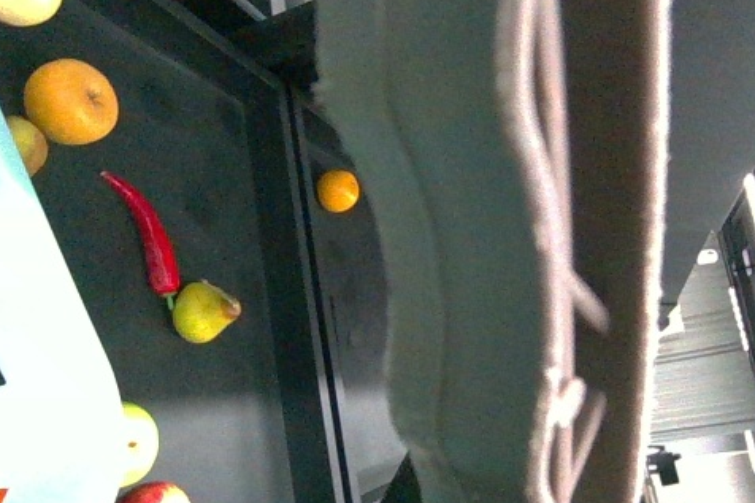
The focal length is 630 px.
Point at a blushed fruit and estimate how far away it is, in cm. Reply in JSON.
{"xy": [72, 103], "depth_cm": 58.7}
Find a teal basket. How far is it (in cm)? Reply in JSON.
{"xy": [18, 413], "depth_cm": 24.3}
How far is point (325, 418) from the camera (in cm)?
90.8
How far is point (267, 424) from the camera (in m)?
0.864
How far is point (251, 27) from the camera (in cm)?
95.8
